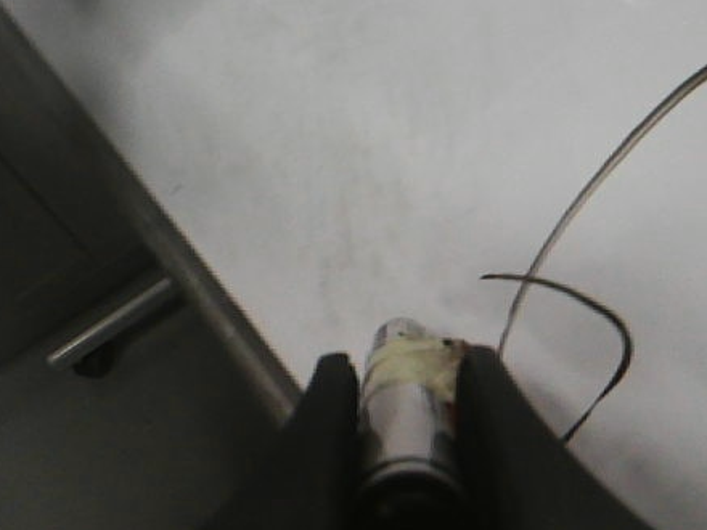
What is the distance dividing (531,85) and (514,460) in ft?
0.48

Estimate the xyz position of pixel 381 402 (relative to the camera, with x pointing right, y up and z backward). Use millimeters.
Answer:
(4, -18, -106)

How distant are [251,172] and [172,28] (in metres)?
0.09

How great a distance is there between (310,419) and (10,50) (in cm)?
45.3

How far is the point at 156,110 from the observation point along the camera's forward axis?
36.5 cm

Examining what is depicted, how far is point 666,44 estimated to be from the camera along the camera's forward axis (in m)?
0.18

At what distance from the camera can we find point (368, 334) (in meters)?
0.27

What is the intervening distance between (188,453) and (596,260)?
1.21m

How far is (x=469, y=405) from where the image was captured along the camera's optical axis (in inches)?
3.80

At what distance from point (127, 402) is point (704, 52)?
134.8cm

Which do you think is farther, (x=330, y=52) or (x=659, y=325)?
(x=330, y=52)

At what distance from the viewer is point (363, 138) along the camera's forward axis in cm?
26.3

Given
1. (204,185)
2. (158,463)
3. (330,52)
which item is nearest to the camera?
(330,52)

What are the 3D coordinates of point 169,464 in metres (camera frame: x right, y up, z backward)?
(-0.293, -0.318, -1.324)

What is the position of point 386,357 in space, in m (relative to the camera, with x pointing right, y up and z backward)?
(0.005, -0.014, -0.120)

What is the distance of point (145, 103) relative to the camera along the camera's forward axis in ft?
1.22

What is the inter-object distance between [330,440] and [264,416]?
23.0 centimetres

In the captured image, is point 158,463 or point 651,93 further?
point 158,463

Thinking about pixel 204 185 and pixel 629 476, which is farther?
pixel 204 185

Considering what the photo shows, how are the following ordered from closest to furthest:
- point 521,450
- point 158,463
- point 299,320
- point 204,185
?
1. point 521,450
2. point 299,320
3. point 204,185
4. point 158,463

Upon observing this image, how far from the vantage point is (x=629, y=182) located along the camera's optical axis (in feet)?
0.63

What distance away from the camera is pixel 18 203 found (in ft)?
4.17

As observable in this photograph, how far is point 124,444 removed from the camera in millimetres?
1371
